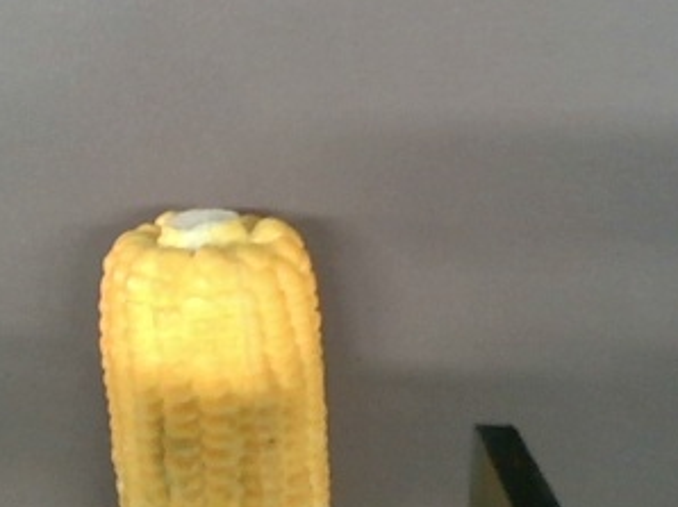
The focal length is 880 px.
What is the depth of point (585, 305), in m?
0.227
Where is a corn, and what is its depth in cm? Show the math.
Pixel: (210, 296)
Endpoints: (112, 447), (325, 433)
Apparent span = √((325 - 112)² + (447 - 433)²) = 213 px
True span ≈ 4.9 cm
Distance = focal length · true span / apparent span = 880 · 4.9 / 213 = 20.2 cm
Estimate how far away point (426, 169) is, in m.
0.224
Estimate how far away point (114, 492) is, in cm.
24.0
